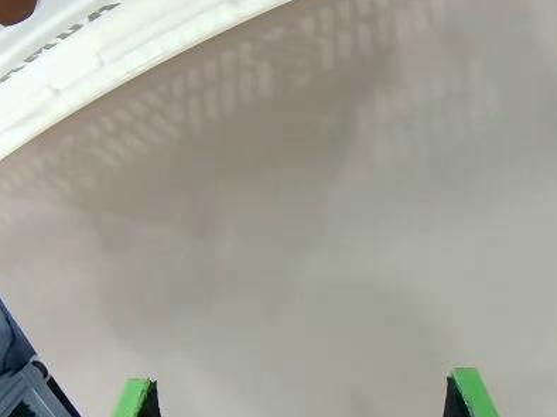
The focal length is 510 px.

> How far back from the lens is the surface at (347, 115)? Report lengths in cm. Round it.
29 cm.
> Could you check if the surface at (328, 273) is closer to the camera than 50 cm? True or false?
True.
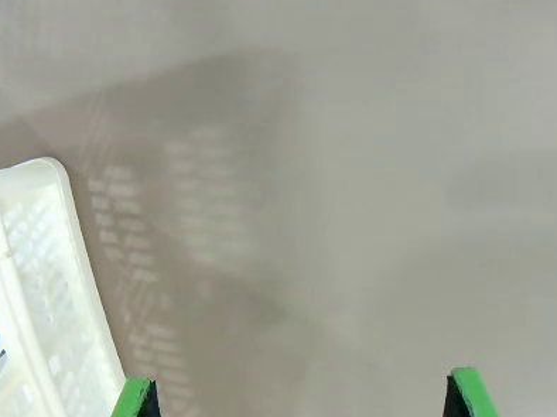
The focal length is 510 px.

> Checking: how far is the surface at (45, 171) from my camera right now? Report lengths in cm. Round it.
30 cm.
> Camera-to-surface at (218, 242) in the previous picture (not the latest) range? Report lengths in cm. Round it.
32 cm.
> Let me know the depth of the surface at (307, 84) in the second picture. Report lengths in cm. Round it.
29 cm.
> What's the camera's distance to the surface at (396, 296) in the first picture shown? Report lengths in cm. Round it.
32 cm.
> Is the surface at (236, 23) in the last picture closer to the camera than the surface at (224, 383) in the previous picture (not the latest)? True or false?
True.
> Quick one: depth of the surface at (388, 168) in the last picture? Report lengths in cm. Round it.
30 cm.
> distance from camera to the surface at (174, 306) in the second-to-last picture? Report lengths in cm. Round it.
34 cm.
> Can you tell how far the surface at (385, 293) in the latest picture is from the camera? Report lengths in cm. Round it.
31 cm.
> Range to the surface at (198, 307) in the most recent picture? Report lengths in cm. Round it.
32 cm.
